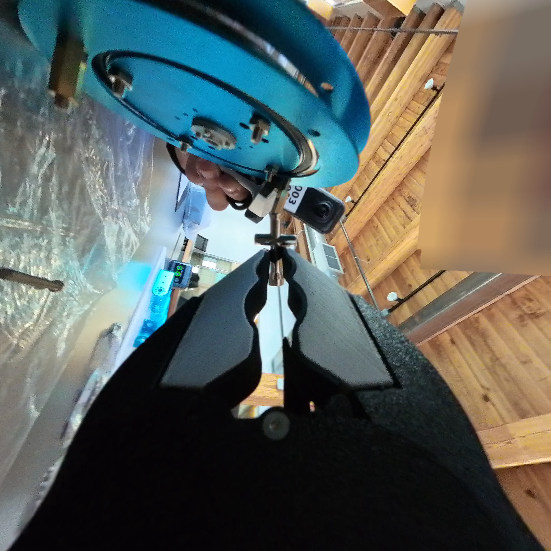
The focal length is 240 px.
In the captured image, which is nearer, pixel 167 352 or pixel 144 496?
pixel 144 496

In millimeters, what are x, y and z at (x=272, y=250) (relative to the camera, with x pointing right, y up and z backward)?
(-1, 15, -145)

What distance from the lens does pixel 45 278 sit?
0.11 m

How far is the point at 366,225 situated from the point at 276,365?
2959 mm

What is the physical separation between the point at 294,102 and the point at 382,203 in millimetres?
4474

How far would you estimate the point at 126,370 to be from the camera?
68mm

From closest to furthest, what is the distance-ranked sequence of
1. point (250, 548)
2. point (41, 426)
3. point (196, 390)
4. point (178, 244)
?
1. point (250, 548)
2. point (196, 390)
3. point (41, 426)
4. point (178, 244)

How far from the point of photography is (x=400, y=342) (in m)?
0.07

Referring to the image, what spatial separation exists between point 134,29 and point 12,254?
0.09 meters

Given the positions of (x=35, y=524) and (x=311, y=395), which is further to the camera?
(x=311, y=395)

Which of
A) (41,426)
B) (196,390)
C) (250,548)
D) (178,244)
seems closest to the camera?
(250,548)

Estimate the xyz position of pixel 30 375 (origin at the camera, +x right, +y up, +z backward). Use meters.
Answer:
(-0.124, -0.050, -0.123)

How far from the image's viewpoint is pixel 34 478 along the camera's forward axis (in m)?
0.16

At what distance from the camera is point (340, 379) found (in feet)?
0.21

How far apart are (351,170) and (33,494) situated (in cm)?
28.4

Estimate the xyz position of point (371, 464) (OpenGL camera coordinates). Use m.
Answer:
(0.019, -0.036, -0.046)

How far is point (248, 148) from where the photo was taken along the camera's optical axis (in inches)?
4.44

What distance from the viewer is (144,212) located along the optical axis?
0.25 m

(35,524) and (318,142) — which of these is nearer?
(35,524)

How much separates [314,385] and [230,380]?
24 mm

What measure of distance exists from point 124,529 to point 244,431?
0.02 meters

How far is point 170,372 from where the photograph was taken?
0.220 feet

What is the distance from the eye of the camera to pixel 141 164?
0.666 feet
